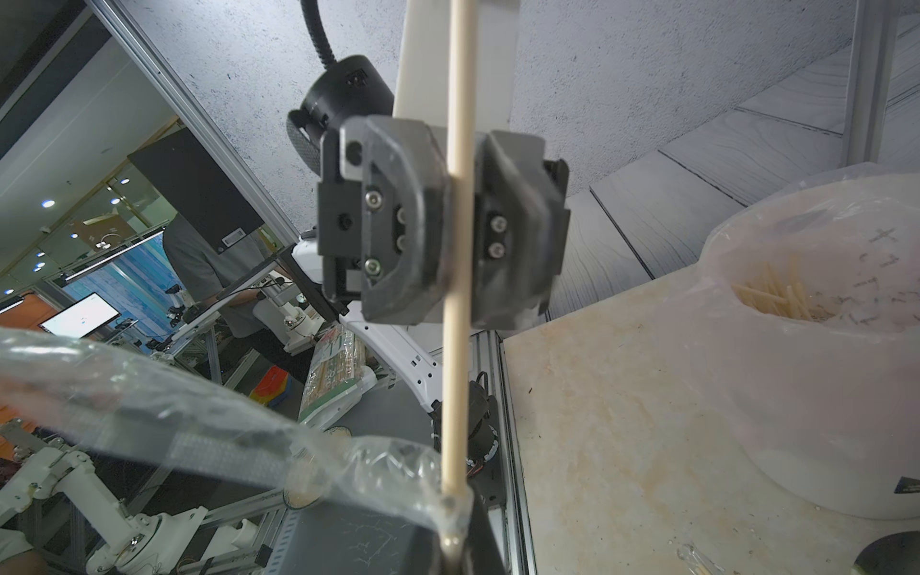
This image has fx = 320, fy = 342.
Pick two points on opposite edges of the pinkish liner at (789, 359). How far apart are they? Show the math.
Real size ~ 28.4 cm
Opposite edges: (789, 187), (789, 490)
Size in pixels = 490 - 187 = 303 px
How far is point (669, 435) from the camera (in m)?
0.432
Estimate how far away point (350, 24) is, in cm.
50.0
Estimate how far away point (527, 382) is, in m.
0.615
